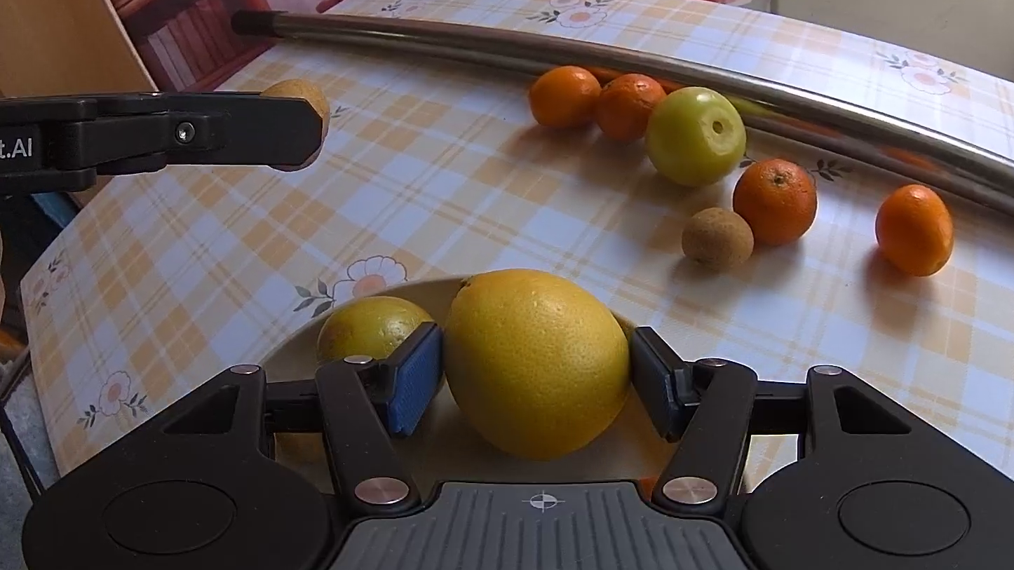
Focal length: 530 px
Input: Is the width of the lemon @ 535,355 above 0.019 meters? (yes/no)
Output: Yes.
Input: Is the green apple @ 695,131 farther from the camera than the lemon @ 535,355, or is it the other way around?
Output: green apple
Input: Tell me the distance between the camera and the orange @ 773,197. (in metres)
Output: 0.20
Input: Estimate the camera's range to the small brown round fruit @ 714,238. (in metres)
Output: 0.20
